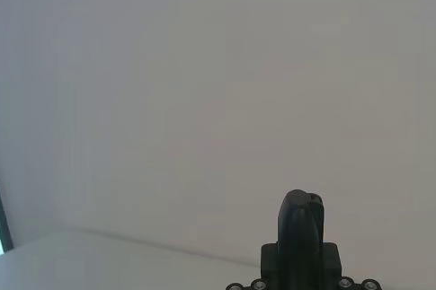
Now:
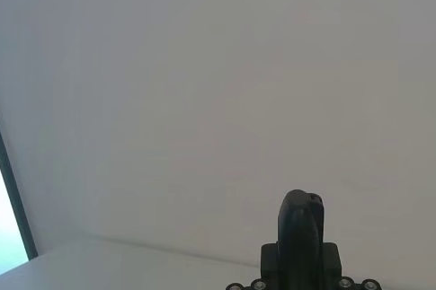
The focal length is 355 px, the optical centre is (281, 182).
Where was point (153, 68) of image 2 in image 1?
[149, 67]
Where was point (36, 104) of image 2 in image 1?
[25, 94]
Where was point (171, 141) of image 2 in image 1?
[162, 138]
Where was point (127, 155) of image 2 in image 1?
[117, 150]
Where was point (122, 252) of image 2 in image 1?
[106, 245]
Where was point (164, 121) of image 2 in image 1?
[156, 118]
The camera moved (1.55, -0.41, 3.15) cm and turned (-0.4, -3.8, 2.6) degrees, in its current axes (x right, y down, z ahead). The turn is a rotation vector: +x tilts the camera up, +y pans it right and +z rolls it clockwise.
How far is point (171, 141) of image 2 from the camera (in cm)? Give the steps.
In image 1: (162, 138)
Lens distortion: small
Corrected for the turn = (162, 138) rotated by (0.4, 3.8, -2.6) degrees = (186, 141)
Parallax in x = 186 − 171 = 15 px
Pixels from centre = 186 − 281 = -95 px
Depth = (focal length × move right − pixels from centre × move ahead) / parallax = (355 × 1.55 − (-95) × 3.15) / 15 = (550.25 − (-299.25)) / 15 = 849.5 / 15 = 56.6 cm
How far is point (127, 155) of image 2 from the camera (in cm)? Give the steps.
In image 1: (117, 150)
Lens distortion: small
Corrected for the turn = (117, 150) rotated by (0.4, 3.8, -2.6) degrees = (143, 155)
Parallax in x = 143 − 127 = 16 px
Pixels from centre = 143 − 281 = -138 px
Depth = (focal length × move right − pixels from centre × move ahead) / parallax = (355 × 1.55 − (-138) × 3.15) / 16 = (550.25 − (-434.7)) / 16 = 984.95 / 16 = 61.6 cm
